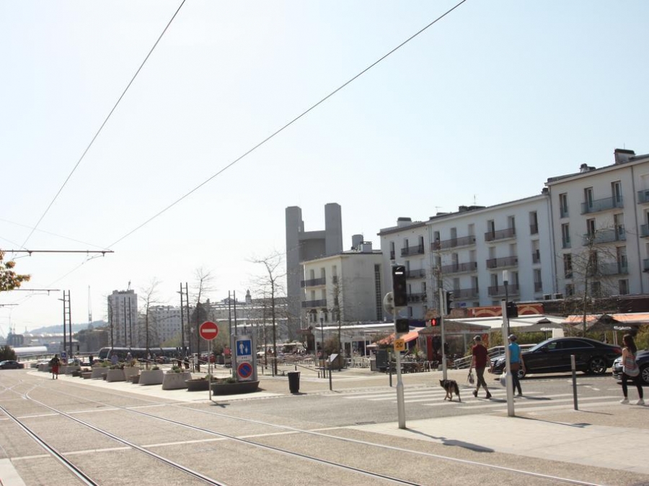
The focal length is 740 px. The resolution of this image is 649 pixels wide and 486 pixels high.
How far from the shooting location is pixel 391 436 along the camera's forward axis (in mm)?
14016

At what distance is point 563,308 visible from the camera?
53.7 meters

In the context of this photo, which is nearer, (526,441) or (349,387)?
(526,441)

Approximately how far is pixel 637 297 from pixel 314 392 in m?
33.4

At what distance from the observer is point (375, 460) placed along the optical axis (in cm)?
1130

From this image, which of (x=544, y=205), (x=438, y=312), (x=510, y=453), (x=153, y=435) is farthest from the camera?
(x=544, y=205)

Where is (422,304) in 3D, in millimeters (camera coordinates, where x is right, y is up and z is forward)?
(10226, -6442, 76812)

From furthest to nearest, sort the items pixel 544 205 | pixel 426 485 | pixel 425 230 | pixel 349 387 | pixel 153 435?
pixel 425 230 → pixel 544 205 → pixel 349 387 → pixel 153 435 → pixel 426 485

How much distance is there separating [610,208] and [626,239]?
8.62ft

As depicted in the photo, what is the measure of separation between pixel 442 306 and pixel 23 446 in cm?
1648

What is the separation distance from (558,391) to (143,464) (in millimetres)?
14365

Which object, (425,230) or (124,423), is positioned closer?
(124,423)

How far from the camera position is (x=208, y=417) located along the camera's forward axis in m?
19.0

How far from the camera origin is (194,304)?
62688 mm

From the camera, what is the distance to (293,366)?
5528 centimetres

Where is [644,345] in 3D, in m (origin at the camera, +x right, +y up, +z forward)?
(16.46, -5.27, 38.06)

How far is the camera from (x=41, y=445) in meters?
14.6

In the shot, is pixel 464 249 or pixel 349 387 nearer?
pixel 349 387

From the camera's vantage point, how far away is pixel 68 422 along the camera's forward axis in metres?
19.5

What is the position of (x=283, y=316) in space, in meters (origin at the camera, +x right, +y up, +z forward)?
(-2.79, -4.95, 49.72)

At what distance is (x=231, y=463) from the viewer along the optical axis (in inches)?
450

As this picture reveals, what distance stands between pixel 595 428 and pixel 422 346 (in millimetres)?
35498

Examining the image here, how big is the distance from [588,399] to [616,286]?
128ft
